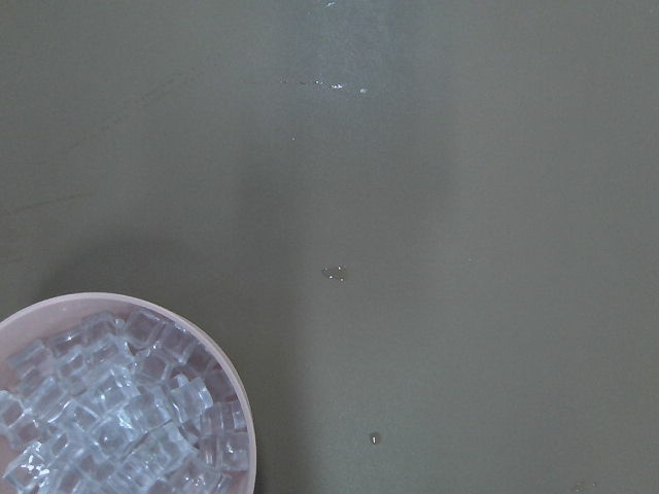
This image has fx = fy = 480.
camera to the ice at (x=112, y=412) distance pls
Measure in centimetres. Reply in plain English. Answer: Roughly 32.0 cm from the viewpoint.
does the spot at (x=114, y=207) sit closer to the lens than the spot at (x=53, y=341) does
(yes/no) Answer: No.
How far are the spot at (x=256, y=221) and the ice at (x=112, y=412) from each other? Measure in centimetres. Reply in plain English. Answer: Around 17.2 cm.
